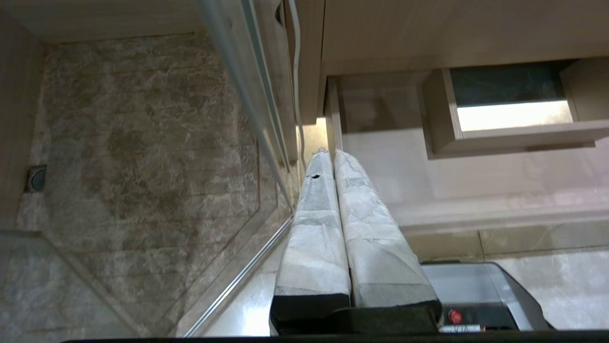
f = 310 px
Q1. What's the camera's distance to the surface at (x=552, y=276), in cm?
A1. 94.1 cm

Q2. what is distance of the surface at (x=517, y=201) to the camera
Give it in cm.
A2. 74.3 cm

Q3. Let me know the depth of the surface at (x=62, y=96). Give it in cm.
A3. 105.2 cm

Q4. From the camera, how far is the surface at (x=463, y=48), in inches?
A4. 22.2 in

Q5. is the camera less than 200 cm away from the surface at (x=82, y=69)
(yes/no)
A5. yes

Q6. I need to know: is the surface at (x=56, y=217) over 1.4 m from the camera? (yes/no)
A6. no

